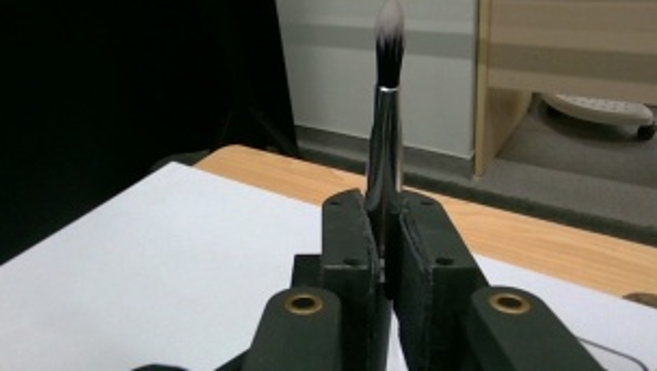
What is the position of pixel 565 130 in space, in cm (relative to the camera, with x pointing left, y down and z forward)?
(-89.1, -20.7, 175.4)

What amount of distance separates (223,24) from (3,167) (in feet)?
2.36

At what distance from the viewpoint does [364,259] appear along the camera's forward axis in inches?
3.11

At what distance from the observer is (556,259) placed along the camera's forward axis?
41.0 centimetres

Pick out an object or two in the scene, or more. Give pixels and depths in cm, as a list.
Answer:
- makeup brush (383, 126): 9.1 cm

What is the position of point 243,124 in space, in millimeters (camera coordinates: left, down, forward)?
(294, -212, 1638)

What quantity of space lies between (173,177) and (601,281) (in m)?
0.48

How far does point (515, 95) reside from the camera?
5.572 feet

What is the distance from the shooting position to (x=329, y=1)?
4.992 feet

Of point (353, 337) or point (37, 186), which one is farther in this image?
point (37, 186)

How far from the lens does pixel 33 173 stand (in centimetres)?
111.3

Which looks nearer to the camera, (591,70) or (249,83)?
(591,70)

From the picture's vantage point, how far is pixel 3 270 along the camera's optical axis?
0.47 meters

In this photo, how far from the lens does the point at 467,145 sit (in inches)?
60.10

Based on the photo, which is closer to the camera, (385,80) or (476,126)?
(385,80)

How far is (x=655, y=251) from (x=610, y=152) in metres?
1.38

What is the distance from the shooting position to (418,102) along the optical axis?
60.68 inches

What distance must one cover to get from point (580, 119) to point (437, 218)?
1.97 meters
